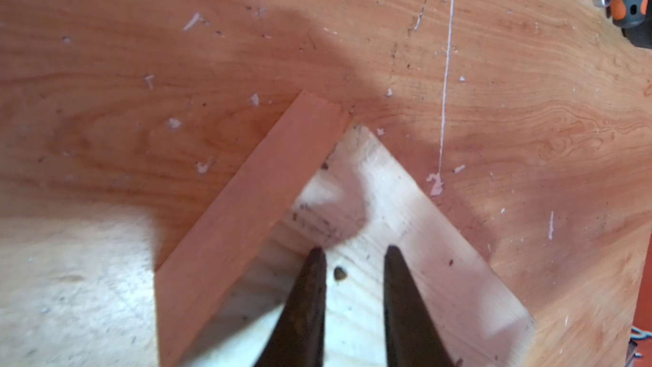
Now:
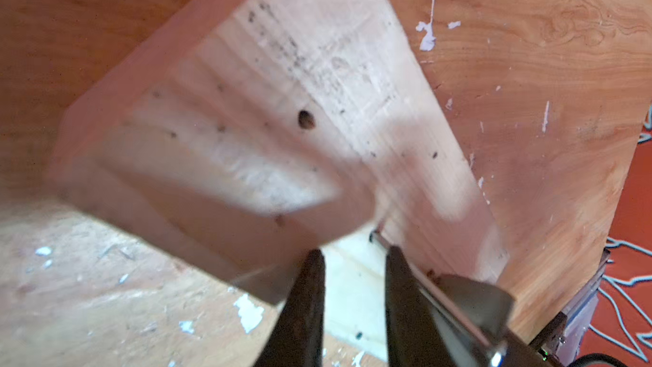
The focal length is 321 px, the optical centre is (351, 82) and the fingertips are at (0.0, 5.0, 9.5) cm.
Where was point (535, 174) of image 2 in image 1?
[545, 280]
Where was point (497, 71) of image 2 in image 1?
[501, 196]
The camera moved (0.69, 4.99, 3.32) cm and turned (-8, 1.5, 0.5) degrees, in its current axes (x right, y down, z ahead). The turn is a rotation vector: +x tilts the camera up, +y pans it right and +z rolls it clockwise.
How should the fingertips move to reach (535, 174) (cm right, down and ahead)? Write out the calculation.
Same point in image 1: (545, 280)
Lens distortion: small, but non-square pixels can throw off triangulation
Depth by eye ≈ 29.1 cm
Right of the camera ≈ 16.6 cm
Down from the camera ≈ 7.8 cm
Offset = (right, down, depth) - fingertips = (16.6, 7.8, 29.1) - (0.0, 5.0, 9.5) = (16.6, 2.8, 19.6) cm
Between the fingers? no
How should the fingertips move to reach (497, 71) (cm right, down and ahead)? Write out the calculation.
Same point in image 1: (501, 196)
Lens distortion: small, but non-square pixels can throw off triangulation
Depth by eye ≈ 20.9 cm
Right of the camera = (x - centre x) × depth / focal length = (497 - 351) × 20.9 / 321 = 9.5 cm
Down from the camera = (y - centre y) × depth / focal length = (71 - 82) × 20.9 / 321 = -0.7 cm
Offset = (right, down, depth) - fingertips = (9.5, -0.7, 20.9) - (0.0, 5.0, 9.5) = (9.5, -5.7, 11.4) cm
Between the fingers? no
